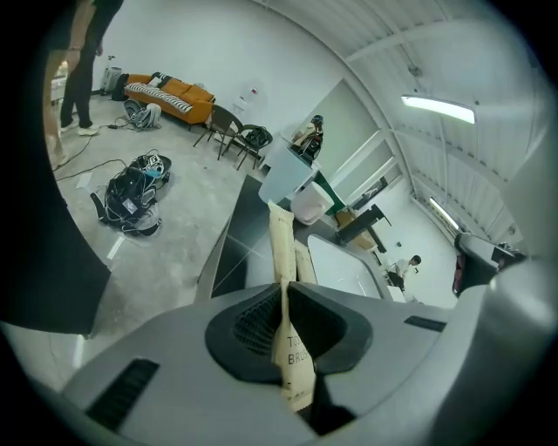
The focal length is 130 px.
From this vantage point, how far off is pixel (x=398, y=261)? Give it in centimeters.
343.0 centimeters from the camera.

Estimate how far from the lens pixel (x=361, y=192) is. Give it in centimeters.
The depth is 344.3 centimeters.

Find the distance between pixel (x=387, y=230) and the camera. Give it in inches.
Estimated at 162.1 inches.

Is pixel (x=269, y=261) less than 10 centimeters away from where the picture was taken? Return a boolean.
False

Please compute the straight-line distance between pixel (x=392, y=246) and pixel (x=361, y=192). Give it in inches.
My estimate is 95.0 inches.

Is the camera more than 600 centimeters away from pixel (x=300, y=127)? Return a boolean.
False

